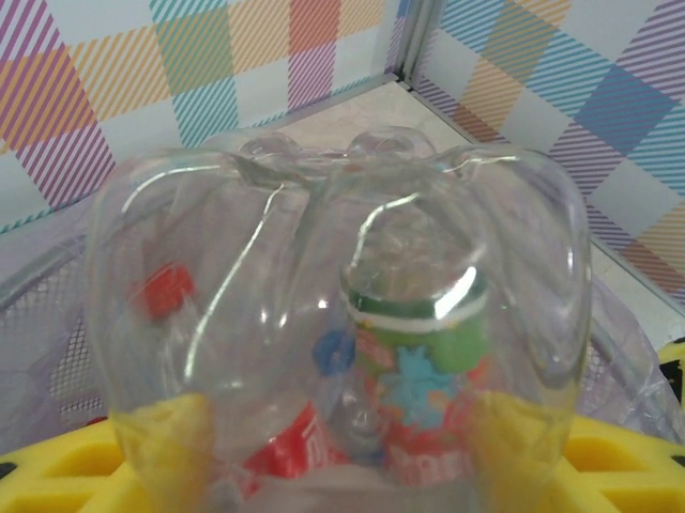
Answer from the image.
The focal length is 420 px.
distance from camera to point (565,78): 57.5 cm
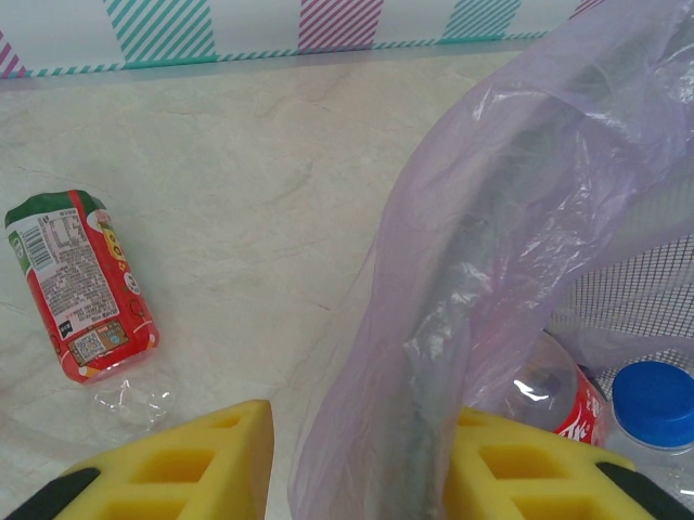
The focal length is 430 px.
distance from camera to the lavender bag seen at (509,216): 7.1 cm
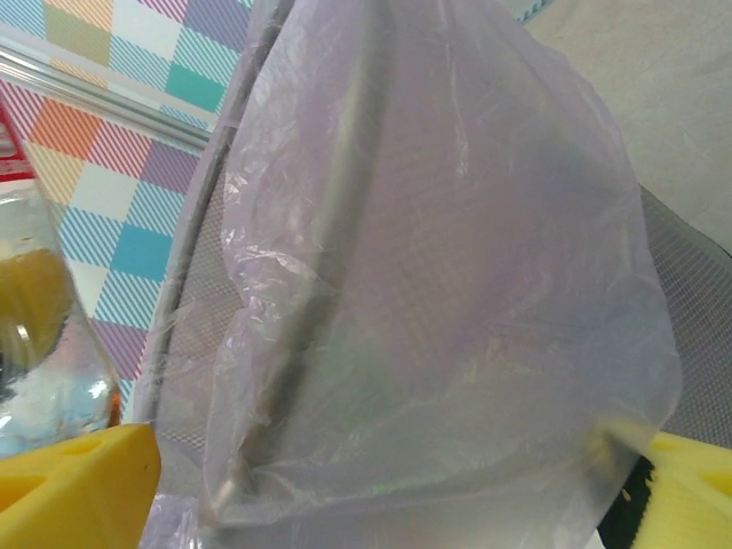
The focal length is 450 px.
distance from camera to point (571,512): 8.6 cm
